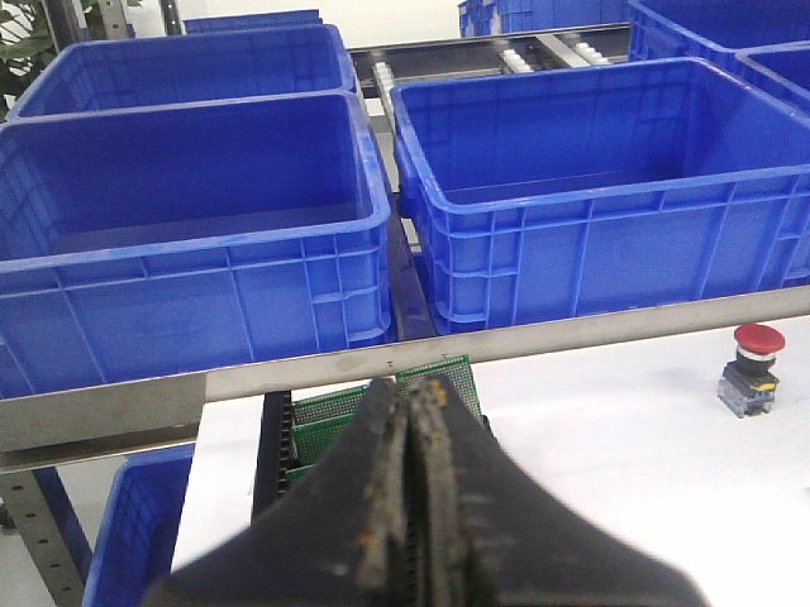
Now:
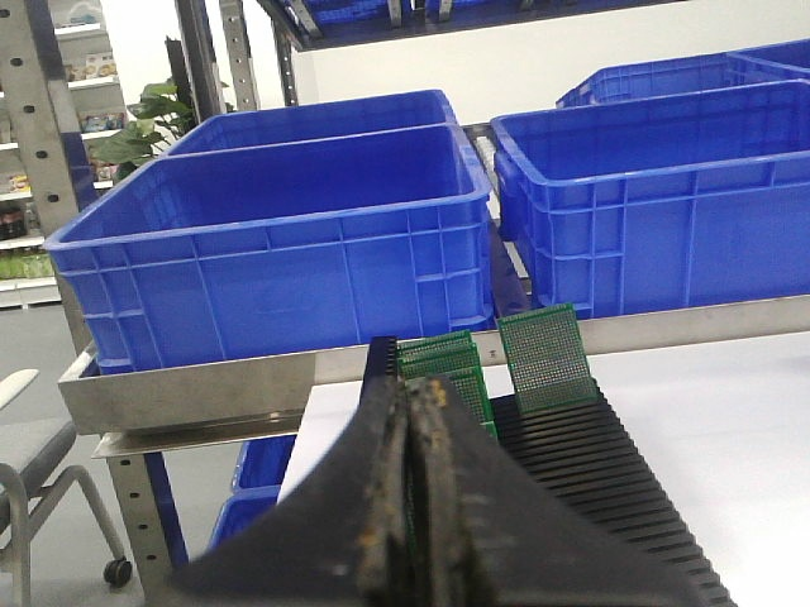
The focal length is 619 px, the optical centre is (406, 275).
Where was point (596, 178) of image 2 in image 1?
[496, 204]
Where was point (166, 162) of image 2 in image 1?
[16, 128]
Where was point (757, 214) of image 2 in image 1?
[644, 234]
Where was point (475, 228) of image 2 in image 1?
[373, 252]
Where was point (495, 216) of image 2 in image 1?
[394, 191]
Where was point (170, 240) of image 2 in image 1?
[27, 271]
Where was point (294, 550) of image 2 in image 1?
on the gripper
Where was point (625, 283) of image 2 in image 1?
[519, 295]
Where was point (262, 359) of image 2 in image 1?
[147, 381]
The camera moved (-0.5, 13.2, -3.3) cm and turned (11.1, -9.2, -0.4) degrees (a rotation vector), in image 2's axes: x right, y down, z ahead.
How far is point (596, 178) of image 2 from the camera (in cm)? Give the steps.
Match in image 1: (496, 204)
Lens distortion: small
Corrected for the turn = (496, 204) rotated by (-11.1, 9.2, 0.4) degrees = (601, 325)
Disparity in y = 325 - 178 = 147 px
Pixels from centre = 325 - 275 = 50 px
Depth = (focal length * move down - pixels from centre * move ahead) / disparity = (619 * 13.2 - 50 * (-3.3)) / 147 = (8170.8 - (-165)) / 147 = 8335.8 / 147 = 56.7 cm
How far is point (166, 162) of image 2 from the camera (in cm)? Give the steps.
Match in image 1: (16, 128)
Lens distortion: small
Corrected for the turn = (16, 128) rotated by (-11.1, 9.2, 0.4) degrees = (151, 255)
Disparity in y = 255 - 162 = 93 px
Pixels from centre = 255 - 275 = -20 px
Depth = (focal length * move down - pixels from centre * move ahead) / disparity = (619 * 13.2 - (-20) * (-3.3)) / 93 = (8170.8 - 66) / 93 = 8104.8 / 93 = 87.1 cm
